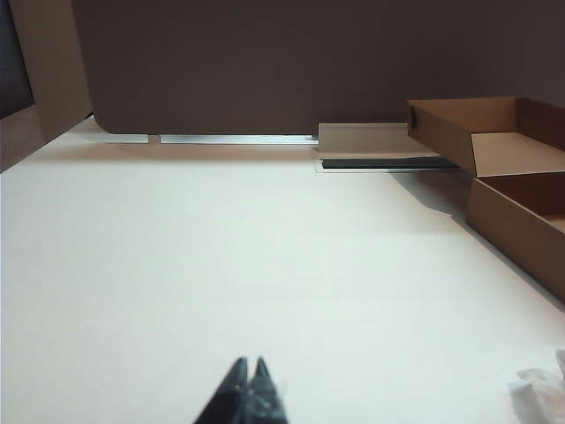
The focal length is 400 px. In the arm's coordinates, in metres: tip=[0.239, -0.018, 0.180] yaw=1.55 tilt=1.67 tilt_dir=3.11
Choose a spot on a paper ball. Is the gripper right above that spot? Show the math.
Paper ball: at (544, 392)
Spot straight below the gripper: below the picture
Offset right in the picture: about 0.173 m
Offset up in the picture: about 0.122 m
Picture right, in the arm's axes = (cos(yaw), sin(yaw)) = (cos(1.55), sin(1.55)) = (0.021, 1.000)
Picture up, in the arm's axes = (-sin(yaw), cos(yaw)) = (-1.000, 0.021)
Move = offset right * picture right + offset up * picture up = 0.173 * (0.021, 1.000) + 0.122 * (-1.000, 0.021) = (-0.118, 0.176) m
Target = tip + move = (0.239, -0.018) + (-0.118, 0.176) = (0.121, 0.158) m
Length of the move = sqrt((-0.118)^2 + 0.176^2) = 0.212 m
Lined up (within 0.02 m)? 0.212 >= 0.02, so no
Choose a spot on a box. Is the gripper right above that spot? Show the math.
Box: at (516, 208)
Spot straight below the gripper: below the picture
Offset right in the picture: about 0.243 m
Offset up in the picture: about 0.316 m
Picture right, in the arm's axes = (cos(yaw), sin(yaw)) = (cos(1.55), sin(1.55)) = (0.021, 1.000)
Picture up, in the arm's axes = (-sin(yaw), cos(yaw)) = (-1.000, 0.021)
Move = offset right * picture right + offset up * picture up = 0.243 * (0.021, 1.000) + 0.316 * (-1.000, 0.021) = (-0.311, 0.250) m
Target = tip + move = (0.239, -0.018) + (-0.311, 0.250) = (-0.072, 0.232) m
Length of the move = sqrt((-0.311)^2 + 0.250^2) = 0.399 m
Lined up (within 0.02 m)? 0.399 >= 0.02, so no
